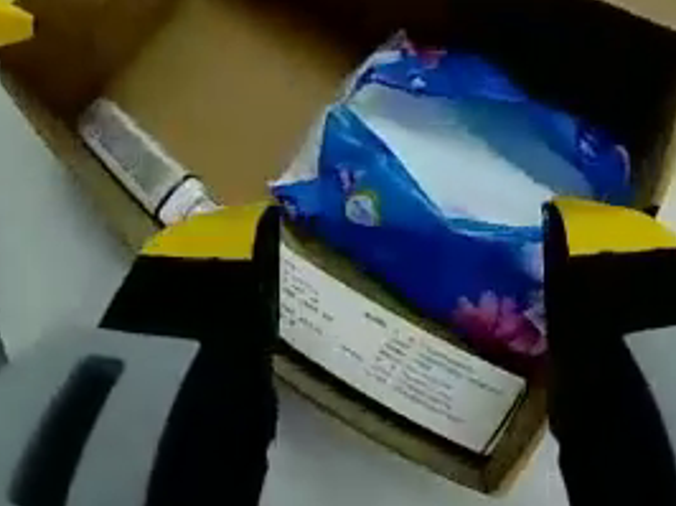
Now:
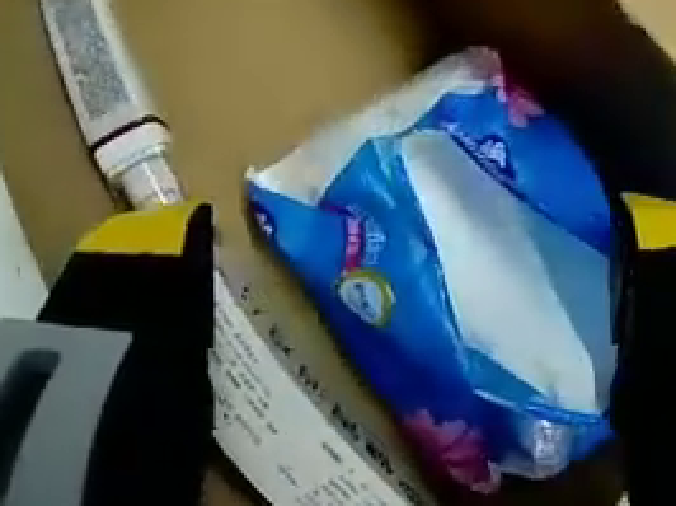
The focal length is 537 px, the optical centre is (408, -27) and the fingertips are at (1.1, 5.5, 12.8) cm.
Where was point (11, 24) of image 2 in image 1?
[80, 155]
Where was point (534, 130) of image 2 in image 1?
[444, 66]
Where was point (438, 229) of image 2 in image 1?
[394, 145]
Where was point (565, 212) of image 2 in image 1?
[481, 96]
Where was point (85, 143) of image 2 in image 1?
[148, 212]
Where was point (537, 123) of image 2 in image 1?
[445, 60]
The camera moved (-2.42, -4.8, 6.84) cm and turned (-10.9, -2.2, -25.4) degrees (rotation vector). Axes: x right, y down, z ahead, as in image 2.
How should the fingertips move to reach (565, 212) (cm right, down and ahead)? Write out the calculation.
In image 1: (481, 96)
Lens distortion: too large to triangulate
Depth by eye ≈ 13.5 cm
Right of the camera ≈ 4.4 cm
Down from the camera ≈ 6.7 cm
From the fingertips = (right, down, depth) - fingertips = (4.4, 6.7, 13.5) - (1.1, 5.5, 12.8) = (3.3, 1.2, 0.7) cm
Is that point where the fingertips would close? maybe
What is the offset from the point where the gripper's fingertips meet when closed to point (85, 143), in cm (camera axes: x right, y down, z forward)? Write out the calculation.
In image 1: (148, 212)
Lens distortion: noticeable, but triangulation still works here
With the camera's turn undone = (148, 212) rotated by (10.9, 2.2, 25.4) degrees = (132, -21)
Disparity in y = -21 - 143 = -164 px
Pixels from centre = -21 - (-27) = 6 px
Depth = (focal length × move down - pixels from centre × move ahead) / disparity = (537 × (-4.8) - 6 × 6.84) / (-164) = (-2577.6 - 41.04) / (-164) = -2618.64 / (-164) = 16.0 cm
Right of the camera ≈ -11.6 cm
Down from the camera ≈ 6.1 cm
From the fingertips = (right, down, depth) - fingertips = (-11.6, 6.1, 16.0) - (1.1, 5.5, 12.8) = (-12.7, 0.6, 3.2) cm
Is that point where the fingertips would close? no
